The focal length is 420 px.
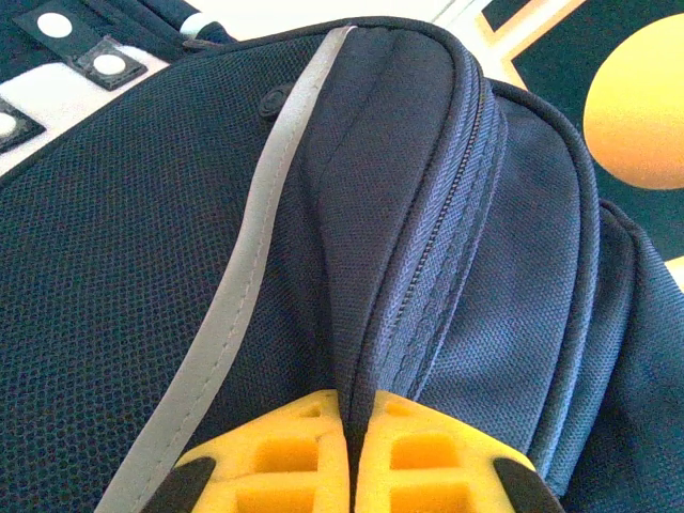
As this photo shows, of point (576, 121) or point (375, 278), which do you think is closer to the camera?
point (375, 278)

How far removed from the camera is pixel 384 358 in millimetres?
79

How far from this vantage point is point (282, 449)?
7.1 centimetres

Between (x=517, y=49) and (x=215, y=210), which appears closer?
(x=215, y=210)

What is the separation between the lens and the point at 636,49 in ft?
1.498

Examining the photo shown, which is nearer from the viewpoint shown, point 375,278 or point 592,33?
point 375,278

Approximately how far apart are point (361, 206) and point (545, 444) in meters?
0.072

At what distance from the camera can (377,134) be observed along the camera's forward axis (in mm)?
101

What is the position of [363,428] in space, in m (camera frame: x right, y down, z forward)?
(0.004, 0.029, 0.073)

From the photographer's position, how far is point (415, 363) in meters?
0.092

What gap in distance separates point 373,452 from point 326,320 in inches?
1.54

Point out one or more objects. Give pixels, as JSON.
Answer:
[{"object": "backpack", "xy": [129, 267]}]

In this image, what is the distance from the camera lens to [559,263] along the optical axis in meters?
0.112

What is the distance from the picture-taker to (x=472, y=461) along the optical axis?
2.49 inches

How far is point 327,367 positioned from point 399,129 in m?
0.058

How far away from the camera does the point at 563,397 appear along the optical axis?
10.4 cm

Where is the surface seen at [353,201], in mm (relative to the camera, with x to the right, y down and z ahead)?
(3, -13, 95)

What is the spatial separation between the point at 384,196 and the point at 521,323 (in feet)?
0.162
